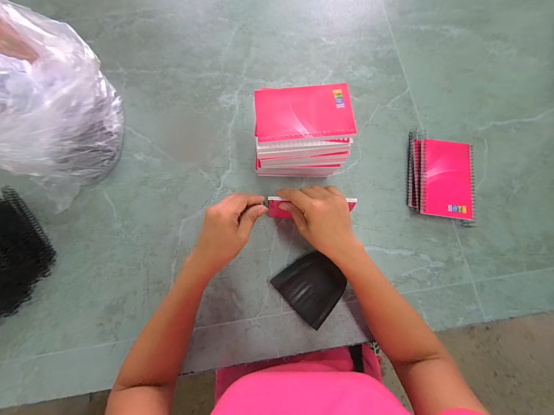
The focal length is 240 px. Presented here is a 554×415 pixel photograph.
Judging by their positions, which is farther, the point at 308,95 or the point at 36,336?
the point at 36,336

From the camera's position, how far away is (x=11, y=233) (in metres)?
0.389

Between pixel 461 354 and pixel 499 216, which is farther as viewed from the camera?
pixel 461 354

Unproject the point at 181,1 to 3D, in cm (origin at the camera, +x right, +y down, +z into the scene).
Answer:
(-21.5, -46.5, 54.6)

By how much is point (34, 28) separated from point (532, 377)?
2185 millimetres

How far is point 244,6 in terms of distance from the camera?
54.1 centimetres

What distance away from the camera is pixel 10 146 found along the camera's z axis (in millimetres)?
377

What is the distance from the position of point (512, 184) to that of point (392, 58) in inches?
13.14

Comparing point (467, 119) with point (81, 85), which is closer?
point (81, 85)

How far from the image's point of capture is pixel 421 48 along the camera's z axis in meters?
0.511

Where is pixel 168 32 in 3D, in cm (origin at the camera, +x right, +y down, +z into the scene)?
(-23.6, -37.9, 52.7)

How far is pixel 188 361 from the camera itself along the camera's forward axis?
0.393 meters

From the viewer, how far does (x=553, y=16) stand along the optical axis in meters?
0.527

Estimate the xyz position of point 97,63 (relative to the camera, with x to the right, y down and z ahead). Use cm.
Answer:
(-28.3, -22.6, 38.1)

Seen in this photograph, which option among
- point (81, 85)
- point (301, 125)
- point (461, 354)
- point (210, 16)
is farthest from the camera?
point (461, 354)

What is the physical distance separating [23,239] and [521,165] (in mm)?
879

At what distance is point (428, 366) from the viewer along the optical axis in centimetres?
31.5

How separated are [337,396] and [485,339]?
57.62 inches

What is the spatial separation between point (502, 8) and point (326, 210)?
2.162ft

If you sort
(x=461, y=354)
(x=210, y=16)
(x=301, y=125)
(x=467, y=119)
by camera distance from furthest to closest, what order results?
1. (x=461, y=354)
2. (x=210, y=16)
3. (x=467, y=119)
4. (x=301, y=125)

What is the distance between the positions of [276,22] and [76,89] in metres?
0.409

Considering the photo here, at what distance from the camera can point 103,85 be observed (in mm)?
423

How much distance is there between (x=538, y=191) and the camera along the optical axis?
43.6 cm
